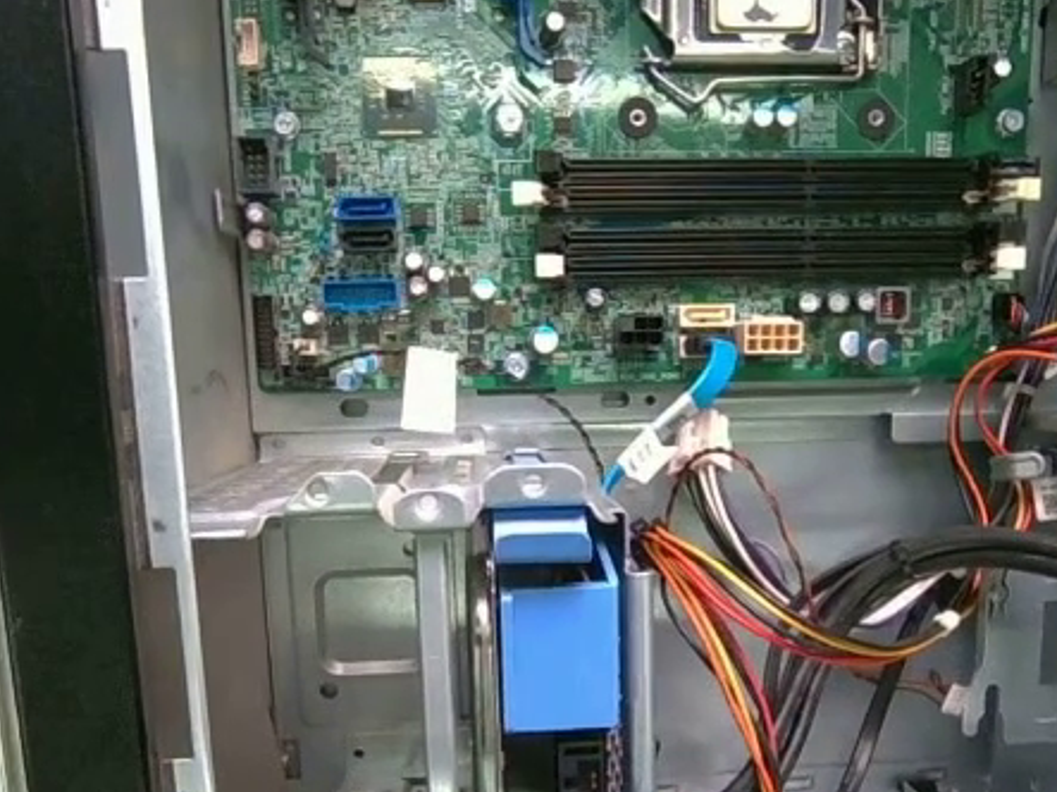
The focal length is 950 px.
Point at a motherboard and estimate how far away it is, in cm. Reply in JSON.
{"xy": [557, 165], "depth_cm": 28.3}
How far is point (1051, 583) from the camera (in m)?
0.281
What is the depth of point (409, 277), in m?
0.291
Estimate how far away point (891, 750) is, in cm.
34.8
